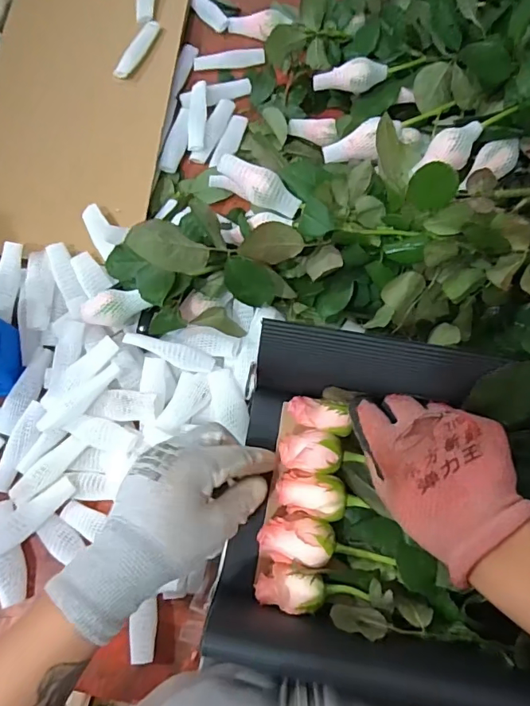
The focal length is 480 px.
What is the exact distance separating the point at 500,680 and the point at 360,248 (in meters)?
0.339

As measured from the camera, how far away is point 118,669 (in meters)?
0.416

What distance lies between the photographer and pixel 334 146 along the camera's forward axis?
1.676 feet

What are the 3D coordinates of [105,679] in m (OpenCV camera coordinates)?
(-0.138, 0.283, 0.414)

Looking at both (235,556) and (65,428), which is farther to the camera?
(65,428)

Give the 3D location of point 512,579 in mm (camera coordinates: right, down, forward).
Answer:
(139, 127, 268)

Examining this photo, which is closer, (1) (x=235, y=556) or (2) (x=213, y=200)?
(1) (x=235, y=556)

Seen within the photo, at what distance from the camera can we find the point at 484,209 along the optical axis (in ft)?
1.331

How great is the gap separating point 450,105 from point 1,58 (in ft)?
1.745

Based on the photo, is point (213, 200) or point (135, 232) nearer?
point (135, 232)

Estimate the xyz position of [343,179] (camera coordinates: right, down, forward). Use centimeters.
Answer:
(7.1, -15.8, 43.3)

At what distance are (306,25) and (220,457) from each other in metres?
0.586

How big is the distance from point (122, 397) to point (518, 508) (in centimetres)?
32.6

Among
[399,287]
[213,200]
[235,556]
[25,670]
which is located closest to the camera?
[25,670]

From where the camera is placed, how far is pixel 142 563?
0.930ft

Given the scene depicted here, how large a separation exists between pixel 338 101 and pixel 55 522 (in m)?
0.586

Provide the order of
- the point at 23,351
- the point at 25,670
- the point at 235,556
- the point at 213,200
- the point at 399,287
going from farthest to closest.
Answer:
the point at 213,200 > the point at 23,351 > the point at 399,287 > the point at 235,556 > the point at 25,670

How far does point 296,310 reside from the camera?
0.476 m

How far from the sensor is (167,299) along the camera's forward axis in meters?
0.438

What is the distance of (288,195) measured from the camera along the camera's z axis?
44.5 cm

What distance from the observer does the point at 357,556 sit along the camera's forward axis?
0.342 m

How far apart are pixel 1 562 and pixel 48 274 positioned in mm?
278

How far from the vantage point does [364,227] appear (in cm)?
44.6
